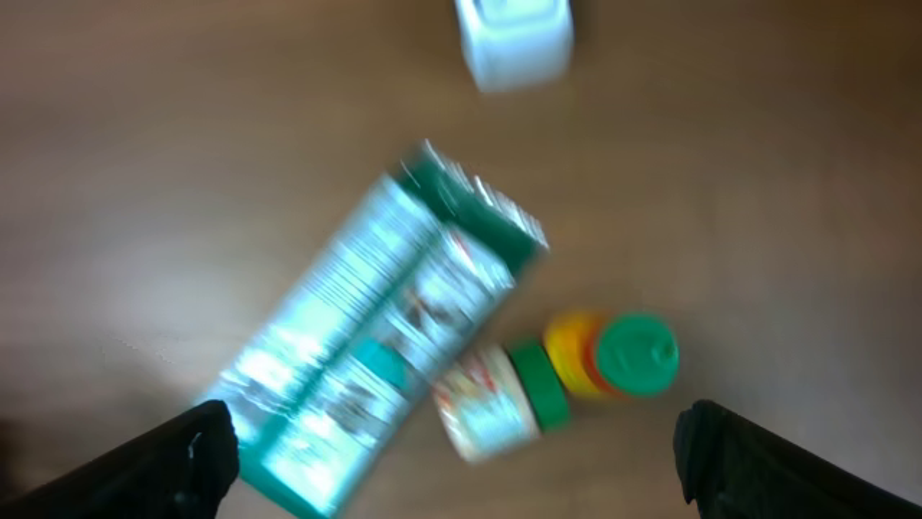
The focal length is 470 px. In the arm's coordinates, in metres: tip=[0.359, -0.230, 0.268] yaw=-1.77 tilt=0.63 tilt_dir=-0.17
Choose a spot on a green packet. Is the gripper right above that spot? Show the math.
Green packet: at (430, 253)
Going straight down, the gripper lands at: (468, 369)
Error right in the image ≈ -0.033 m
Error up in the image ≈ 0.090 m
Image right, in the arm's axes = (cos(yaw), sin(yaw)) = (cos(-1.77), sin(-1.77)) = (-0.198, -0.980)
Image up, in the arm's axes = (-sin(yaw), cos(yaw)) = (0.980, -0.198)
Move = error right × image right + error up × image up = -0.033 × (-0.198, -0.980) + 0.090 × (0.980, -0.198) = (0.095, 0.015) m
New position = tip + move = (0.359, -0.230) + (0.095, 0.015) = (0.454, -0.215) m
Distance to move = √(0.095² + 0.015²) = 0.096 m
Lined up (within 0.02 m)? 0.096 ≥ 0.02, so no
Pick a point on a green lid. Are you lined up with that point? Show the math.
Green lid: at (529, 359)
Going straight down, the gripper lands at: (468, 369)
Error right in the image ≈ 0.042 m
Error up in the image ≈ 0.006 m
Image right, in the arm's axes = (cos(yaw), sin(yaw)) = (cos(-1.77), sin(-1.77)) = (-0.198, -0.980)
Image up, in the arm's axes = (-sin(yaw), cos(yaw)) = (0.980, -0.198)
Move = error right × image right + error up × image up = 0.042 × (-0.198, -0.980) + 0.006 × (0.980, -0.198) = (-0.002, -0.042) m
New position = tip + move = (0.359, -0.230) + (-0.002, -0.042) = (0.357, -0.272) m
Distance to move = √((-0.002)² + (-0.042)²) = 0.042 m
Lined up (within 0.02 m)? 0.042 ≥ 0.02, so no
